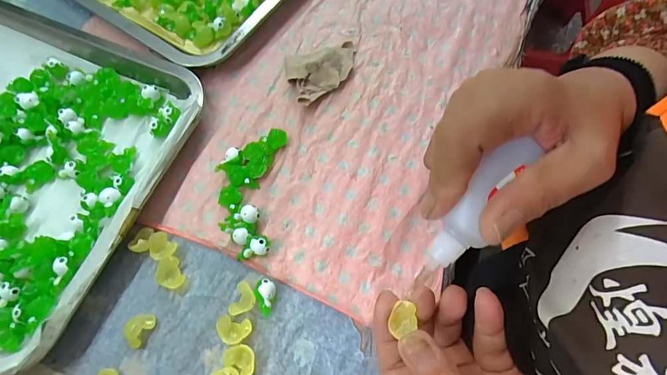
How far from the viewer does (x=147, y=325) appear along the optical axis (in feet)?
0.907

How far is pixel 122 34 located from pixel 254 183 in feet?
0.651

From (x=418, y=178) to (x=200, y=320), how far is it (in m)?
0.200

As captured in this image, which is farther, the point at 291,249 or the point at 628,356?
the point at 291,249

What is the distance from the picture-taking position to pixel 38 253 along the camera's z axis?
0.287m

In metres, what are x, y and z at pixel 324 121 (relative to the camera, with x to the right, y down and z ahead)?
(-0.008, -0.058, 0.346)

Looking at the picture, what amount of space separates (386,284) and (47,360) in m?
0.245

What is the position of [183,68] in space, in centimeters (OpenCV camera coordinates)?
(-13.0, -10.3, 33.9)

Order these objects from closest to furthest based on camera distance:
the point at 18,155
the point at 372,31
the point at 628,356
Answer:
the point at 628,356
the point at 18,155
the point at 372,31

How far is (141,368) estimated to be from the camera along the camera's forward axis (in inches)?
10.62

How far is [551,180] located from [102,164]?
1.047ft

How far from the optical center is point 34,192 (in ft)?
1.037

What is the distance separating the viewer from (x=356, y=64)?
36.8cm

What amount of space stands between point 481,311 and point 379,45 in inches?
10.17

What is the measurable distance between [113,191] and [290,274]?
0.147m

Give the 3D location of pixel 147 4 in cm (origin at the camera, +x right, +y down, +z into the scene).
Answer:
(-18.3, -18.0, 38.7)

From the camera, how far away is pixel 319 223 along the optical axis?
31.3cm

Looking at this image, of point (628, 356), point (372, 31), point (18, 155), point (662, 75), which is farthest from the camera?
point (372, 31)

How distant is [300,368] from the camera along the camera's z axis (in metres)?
0.271

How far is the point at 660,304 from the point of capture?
209mm

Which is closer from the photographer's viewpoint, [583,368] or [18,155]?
[583,368]

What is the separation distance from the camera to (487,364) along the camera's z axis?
24.1 cm

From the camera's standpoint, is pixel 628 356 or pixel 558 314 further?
pixel 558 314
